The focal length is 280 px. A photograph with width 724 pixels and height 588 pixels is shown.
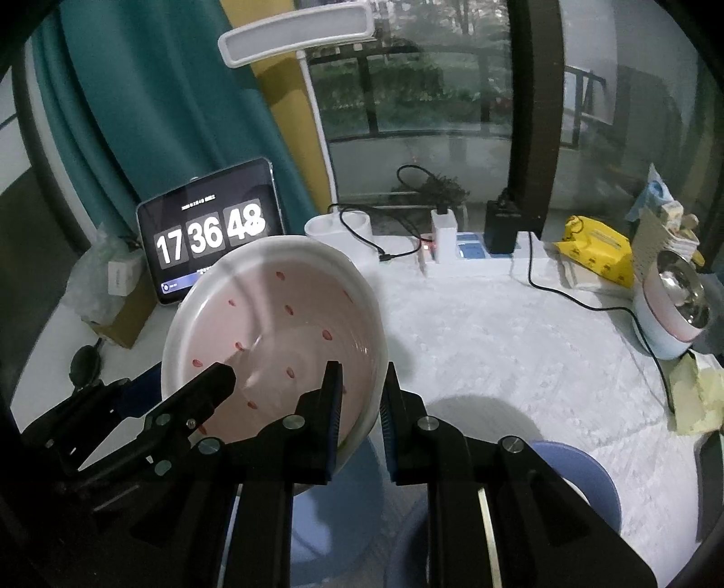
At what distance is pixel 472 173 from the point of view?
47.5 centimetres

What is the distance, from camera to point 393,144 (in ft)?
1.491

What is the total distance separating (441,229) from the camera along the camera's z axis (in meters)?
0.319

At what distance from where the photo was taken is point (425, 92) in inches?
14.60

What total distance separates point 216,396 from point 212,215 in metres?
0.333

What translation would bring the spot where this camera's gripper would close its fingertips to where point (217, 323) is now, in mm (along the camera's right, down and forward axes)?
(-82, -20, 17)

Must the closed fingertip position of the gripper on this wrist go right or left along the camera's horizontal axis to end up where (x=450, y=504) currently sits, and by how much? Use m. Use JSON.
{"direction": "right", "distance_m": 0.020}

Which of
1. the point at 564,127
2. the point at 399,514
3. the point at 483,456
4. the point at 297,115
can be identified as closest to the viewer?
the point at 483,456

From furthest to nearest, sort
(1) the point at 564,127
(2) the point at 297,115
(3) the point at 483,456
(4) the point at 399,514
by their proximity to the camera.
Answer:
(1) the point at 564,127 > (2) the point at 297,115 > (4) the point at 399,514 > (3) the point at 483,456

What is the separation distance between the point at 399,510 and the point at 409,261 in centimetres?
32.2

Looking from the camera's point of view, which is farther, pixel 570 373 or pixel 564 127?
pixel 564 127

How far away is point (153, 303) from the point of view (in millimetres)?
405

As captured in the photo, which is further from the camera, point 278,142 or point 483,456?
point 278,142

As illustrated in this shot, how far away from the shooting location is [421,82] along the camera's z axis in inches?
14.08

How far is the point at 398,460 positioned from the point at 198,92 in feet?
1.487

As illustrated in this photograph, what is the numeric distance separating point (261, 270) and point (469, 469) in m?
0.135

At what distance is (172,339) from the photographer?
0.125 m

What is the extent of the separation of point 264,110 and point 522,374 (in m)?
0.430

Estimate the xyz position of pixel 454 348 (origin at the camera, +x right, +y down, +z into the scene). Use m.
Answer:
(0.107, 0.059, 0.293)

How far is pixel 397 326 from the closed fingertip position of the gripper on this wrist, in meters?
0.204

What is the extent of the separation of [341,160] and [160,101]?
1.153 feet

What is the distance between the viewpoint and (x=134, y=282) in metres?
0.344

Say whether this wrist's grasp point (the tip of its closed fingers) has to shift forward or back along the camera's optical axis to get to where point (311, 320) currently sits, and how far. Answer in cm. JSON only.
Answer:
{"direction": "forward", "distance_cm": 3.4}

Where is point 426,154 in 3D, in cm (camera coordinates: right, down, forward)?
(12.7, -26.1, 46.2)

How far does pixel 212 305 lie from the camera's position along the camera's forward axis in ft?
0.465

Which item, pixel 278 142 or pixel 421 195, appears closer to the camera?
pixel 278 142

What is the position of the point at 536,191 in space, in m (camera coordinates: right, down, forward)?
(0.322, -0.187, 0.403)
